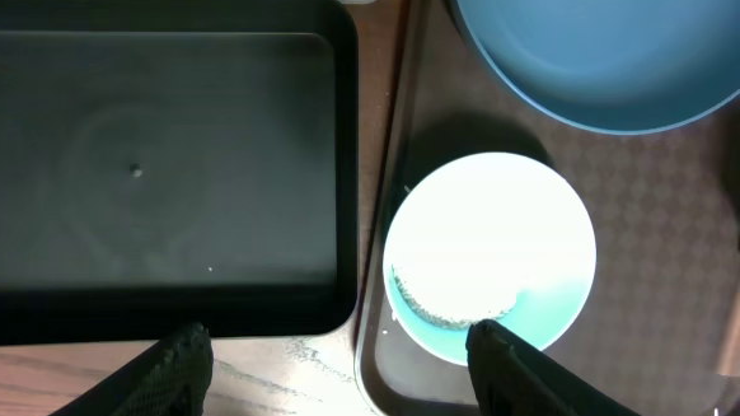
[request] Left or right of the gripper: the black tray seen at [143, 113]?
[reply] left
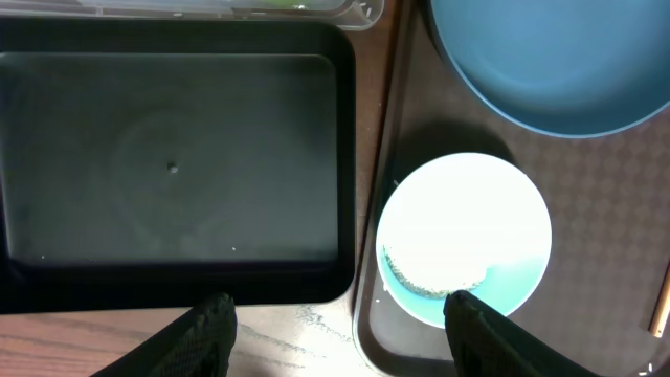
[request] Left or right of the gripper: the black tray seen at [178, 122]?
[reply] left
